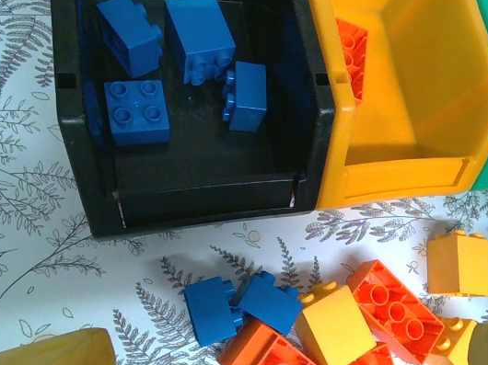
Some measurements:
tcp to the red-orange lego located at column 402, row 323 along the approach axis, how far
(in centimeters) Leave out the unit.
10.3
How far is the blue brick located at column 132, row 39 from my fingertips, in centimeters? Leave out the unit.
18.8
Let me know the depth of the yellow lego located at column 334, row 335. (in centimeters) Leave out the unit.
19.8
How far the fingers are from the black container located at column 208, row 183, in centimeters? Leave out the unit.
10.9
